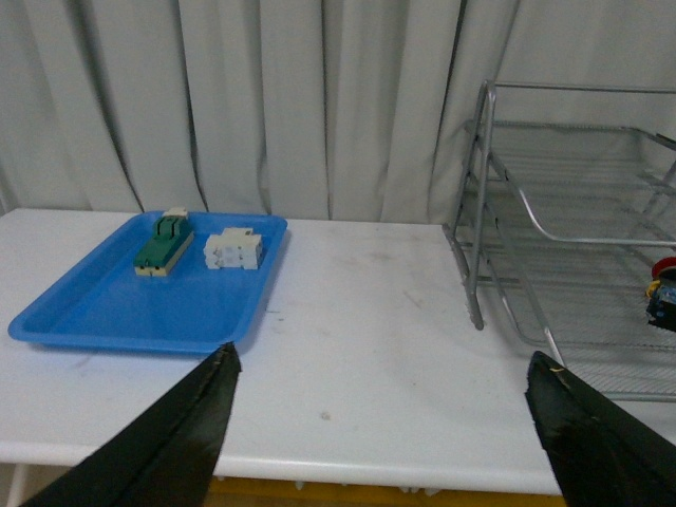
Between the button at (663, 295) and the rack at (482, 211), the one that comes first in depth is the button.
